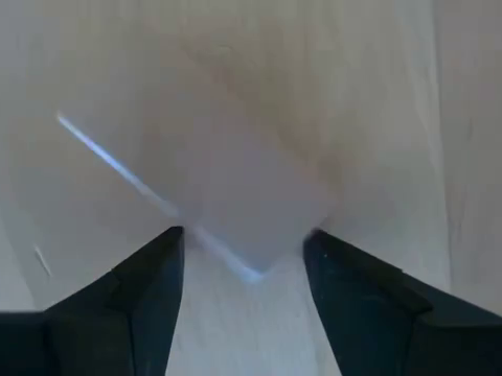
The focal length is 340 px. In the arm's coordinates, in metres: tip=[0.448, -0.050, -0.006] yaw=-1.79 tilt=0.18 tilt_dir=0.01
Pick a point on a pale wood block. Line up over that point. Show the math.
Pale wood block: at (252, 204)
Where the gripper would land: (241, 243)
Error right in the picture ≈ 0.003 m
Error up in the picture ≈ 0.013 m
Picture right, in the arm's axes = (cos(yaw), sin(yaw)) = (cos(-1.79), sin(-1.79)) = (-0.217, -0.976)
Picture up, in the arm's axes = (-sin(yaw), cos(yaw)) = (0.976, -0.217)
Move = error right · picture right + error up · picture up = 0.003 · (-0.217, -0.976) + 0.013 · (0.976, -0.217) = (0.012, -0.006) m
New position = tip + move = (0.448, -0.050) + (0.012, -0.006) = (0.460, -0.056) m
Length of the move = √(0.012² + (-0.006)²) = 0.013 m
Lined up to begin with (within 0.02 m)? 0.013 < 0.02, so yes
